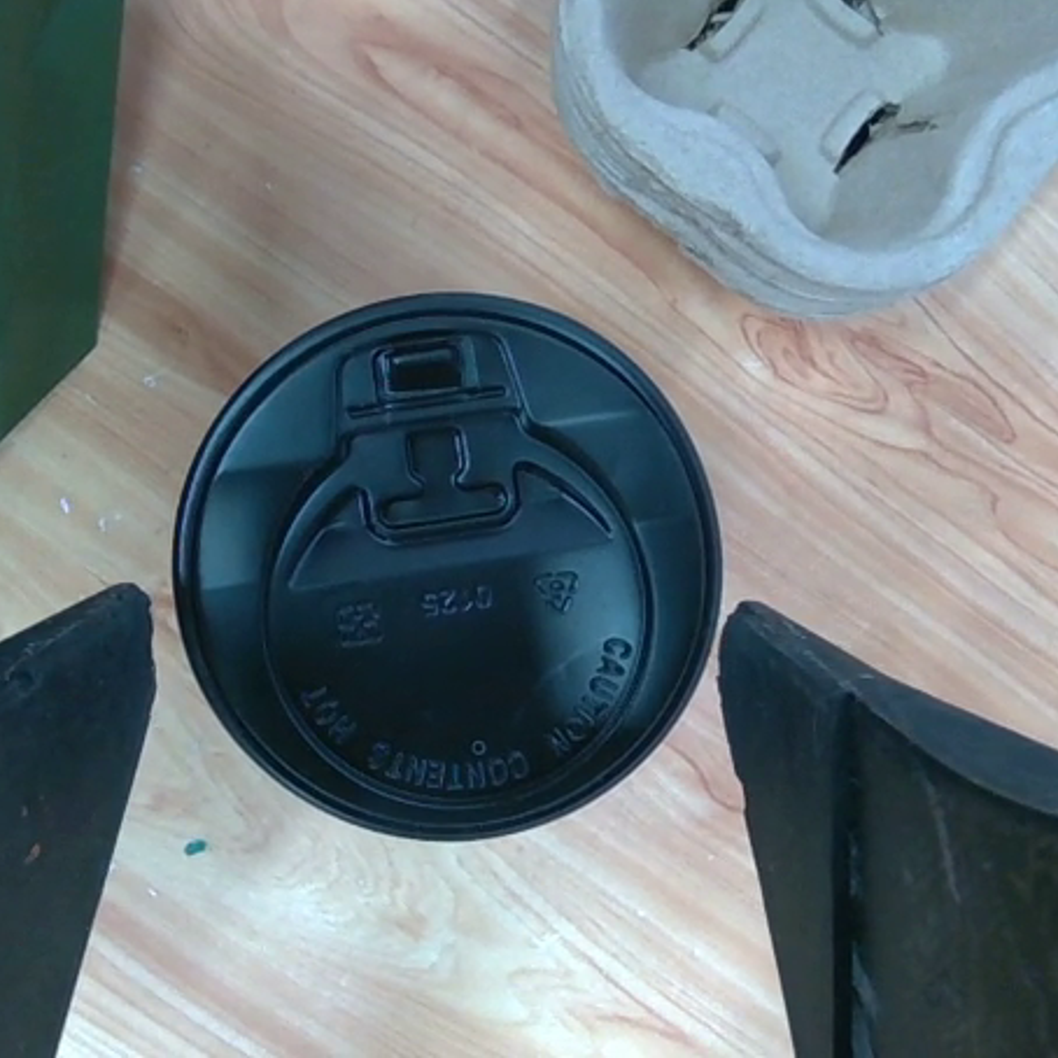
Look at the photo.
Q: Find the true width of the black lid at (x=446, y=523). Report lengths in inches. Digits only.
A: 3.3
